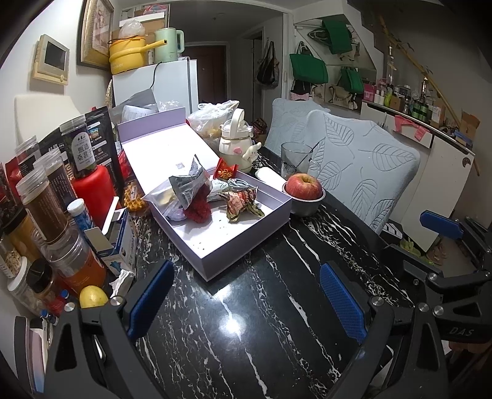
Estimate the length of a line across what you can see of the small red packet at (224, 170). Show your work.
True span ~ 5.0 cm
Edges: (215, 167), (235, 174)
Apparent span = sqrt((235 - 215)**2 + (174 - 167)**2) = 21 px
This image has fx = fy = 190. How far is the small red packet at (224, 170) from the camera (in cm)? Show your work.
Distance = focal length * true span / apparent span = 190 * 5.0 / 21 = 45.2 cm
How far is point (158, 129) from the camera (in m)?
0.49
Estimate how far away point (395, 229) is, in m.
1.19
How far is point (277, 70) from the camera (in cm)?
178.2
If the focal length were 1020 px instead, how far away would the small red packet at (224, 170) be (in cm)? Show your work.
Distance = focal length * true span / apparent span = 1020 * 5.0 / 21 = 242.9 cm
